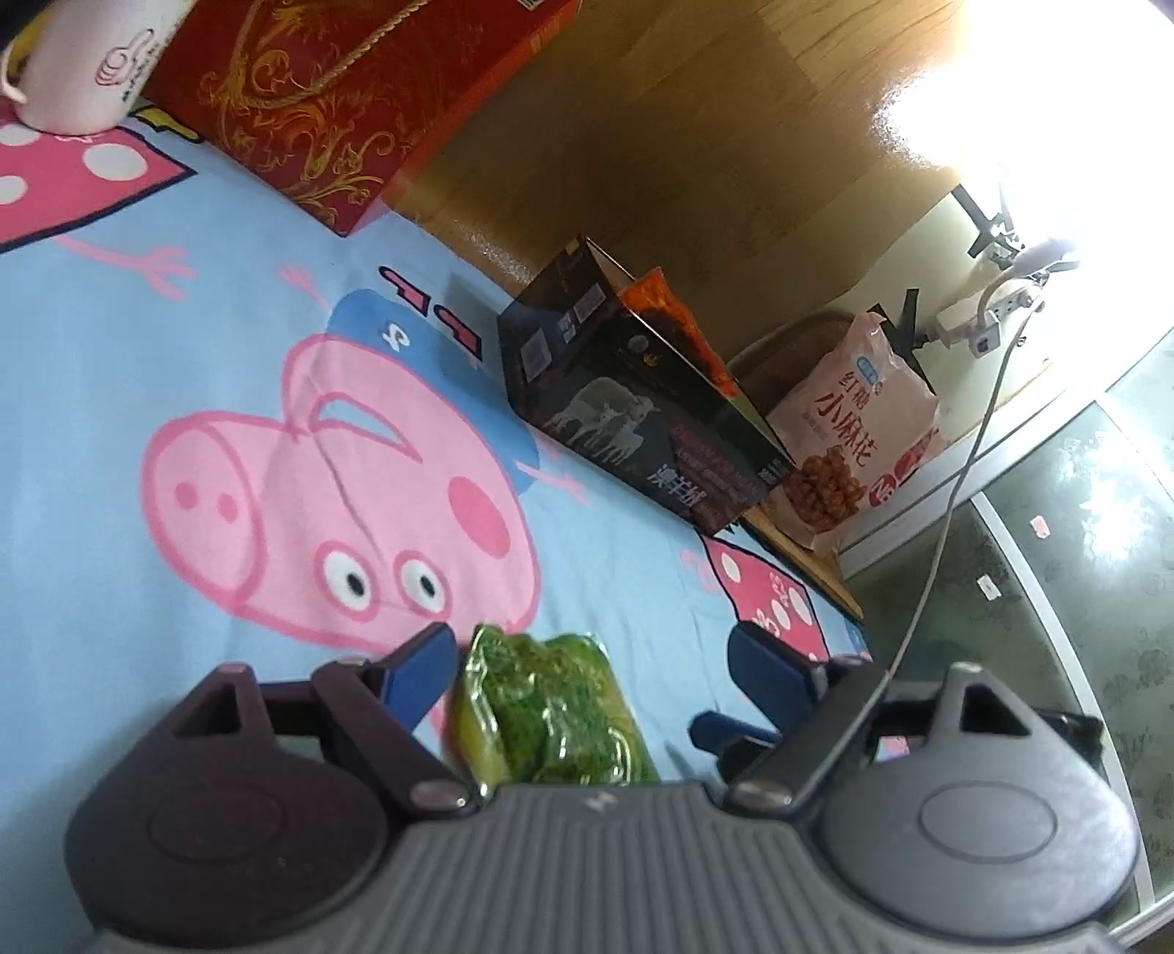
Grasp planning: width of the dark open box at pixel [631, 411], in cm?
8.5 centimetres.
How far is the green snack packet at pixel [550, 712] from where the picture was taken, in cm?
15.2 centimetres.
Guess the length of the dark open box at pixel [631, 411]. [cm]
22.4 centimetres.
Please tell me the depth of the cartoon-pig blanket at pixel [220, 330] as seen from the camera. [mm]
159 millimetres.
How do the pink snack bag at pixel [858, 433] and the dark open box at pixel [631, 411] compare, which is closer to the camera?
The dark open box.
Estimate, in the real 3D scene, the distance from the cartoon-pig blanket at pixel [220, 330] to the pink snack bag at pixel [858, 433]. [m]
0.562 metres.
